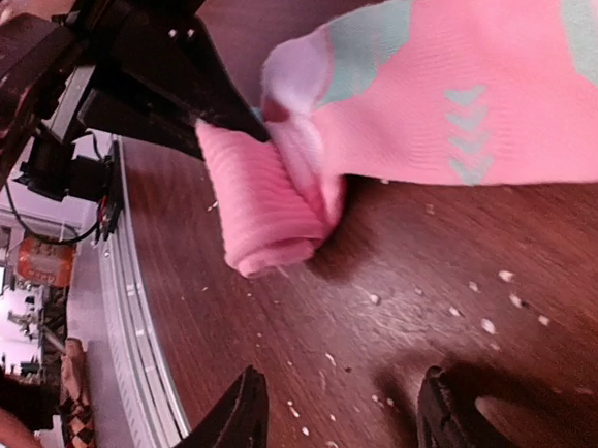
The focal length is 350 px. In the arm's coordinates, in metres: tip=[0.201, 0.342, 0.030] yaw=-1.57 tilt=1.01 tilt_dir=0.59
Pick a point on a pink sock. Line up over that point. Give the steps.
Pink sock: pixel (517, 75)
Spot straight below the gripper: (381, 376)
Error right in the picture ≈ 0.063 m
Error up in the picture ≈ 0.083 m
Picture right, in the arm's axes = (cos(yaw), sin(yaw)) = (cos(-1.57), sin(-1.57)) = (0.001, -1.000)
Picture up, in the arm's axes = (-sin(yaw), cos(yaw)) = (1.000, 0.001)
Move = error right × picture right + error up × picture up = 0.063 × (0.001, -1.000) + 0.083 × (1.000, 0.001) = (0.083, -0.063) m
Goal = tip + move = (0.201, 0.342) + (0.083, -0.063) = (0.284, 0.279) m
Length of the move = √(0.083² + (-0.063)²) = 0.104 m
Already lined up (within 0.02 m)? 0.104 ≥ 0.02, so no
